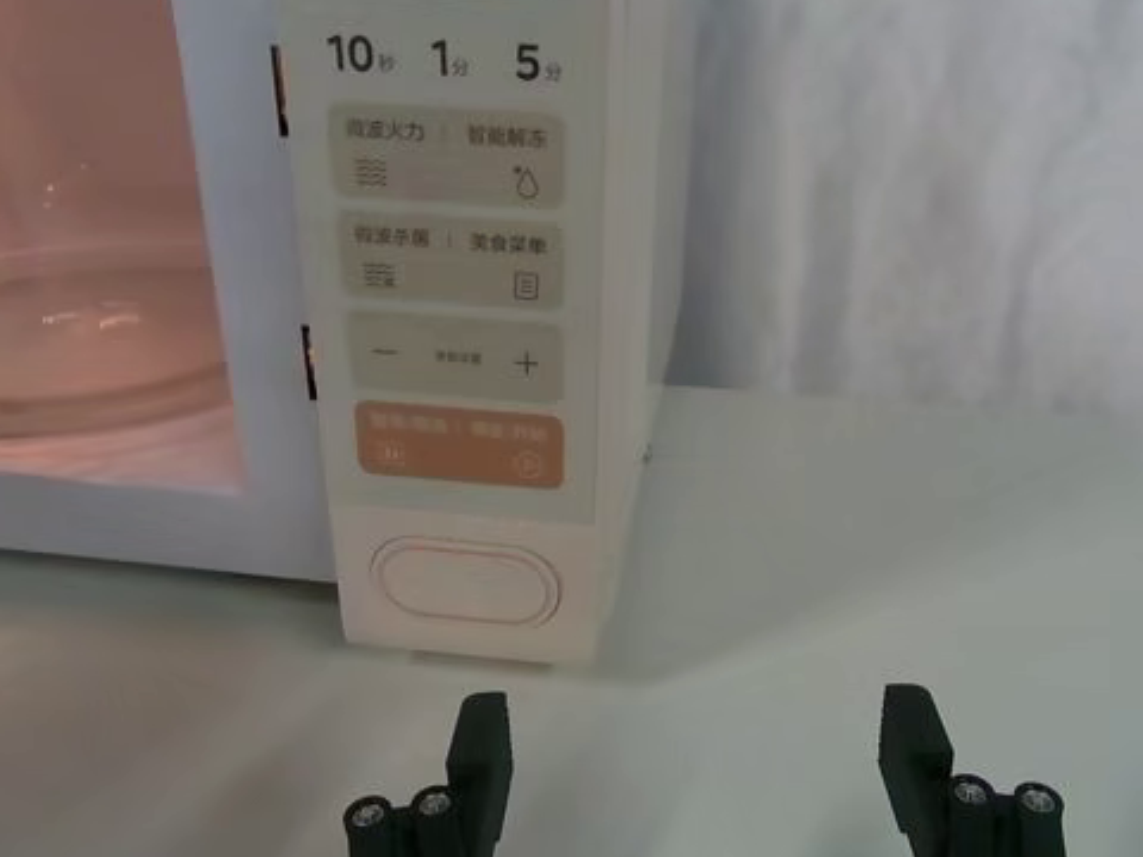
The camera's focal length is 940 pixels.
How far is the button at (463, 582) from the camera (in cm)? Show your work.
True size ≈ 5.6 cm
Endpoints: (373, 573), (558, 592)
Size in the image = √((558 − 373)² + (592 − 573)²) = 186 px
Depth = focal length × true size / size in the image = 940 × 5.6 / 186 = 28.3 cm
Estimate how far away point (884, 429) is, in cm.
48.2
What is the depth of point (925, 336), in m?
0.587
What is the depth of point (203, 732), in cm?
27.5
